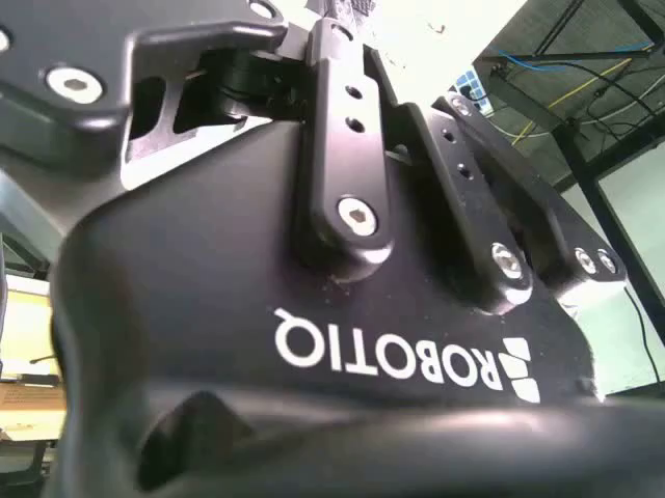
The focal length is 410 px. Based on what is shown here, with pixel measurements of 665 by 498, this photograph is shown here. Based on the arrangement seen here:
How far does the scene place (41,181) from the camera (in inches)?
2.85

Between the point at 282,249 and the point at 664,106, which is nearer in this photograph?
the point at 282,249

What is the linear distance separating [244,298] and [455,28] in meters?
0.314

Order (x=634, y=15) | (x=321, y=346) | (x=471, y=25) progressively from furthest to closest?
(x=634, y=15)
(x=471, y=25)
(x=321, y=346)

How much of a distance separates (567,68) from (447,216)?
135.4 cm

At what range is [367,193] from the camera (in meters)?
0.080

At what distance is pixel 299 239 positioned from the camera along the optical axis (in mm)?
72

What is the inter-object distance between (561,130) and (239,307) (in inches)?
60.25

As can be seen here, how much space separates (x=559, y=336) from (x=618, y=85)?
1.480 metres

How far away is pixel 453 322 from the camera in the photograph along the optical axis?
0.257ft

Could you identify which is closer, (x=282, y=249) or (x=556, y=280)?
(x=282, y=249)

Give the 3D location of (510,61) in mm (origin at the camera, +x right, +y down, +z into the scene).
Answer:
(489, -505, 1107)

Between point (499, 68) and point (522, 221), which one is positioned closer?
point (522, 221)

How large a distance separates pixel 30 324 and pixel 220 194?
1.169m

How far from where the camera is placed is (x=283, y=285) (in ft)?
0.219

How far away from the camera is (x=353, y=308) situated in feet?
0.229

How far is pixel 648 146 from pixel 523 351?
61.14 inches

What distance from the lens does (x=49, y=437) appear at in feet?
4.822

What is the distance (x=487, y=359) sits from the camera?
76 millimetres

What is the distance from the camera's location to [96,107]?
66mm

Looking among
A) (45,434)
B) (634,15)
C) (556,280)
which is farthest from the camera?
(45,434)

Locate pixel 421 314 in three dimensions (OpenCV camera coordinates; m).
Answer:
(0.017, 0.012, 0.076)

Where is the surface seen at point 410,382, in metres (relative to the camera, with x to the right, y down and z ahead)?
(0.013, 0.022, 0.066)
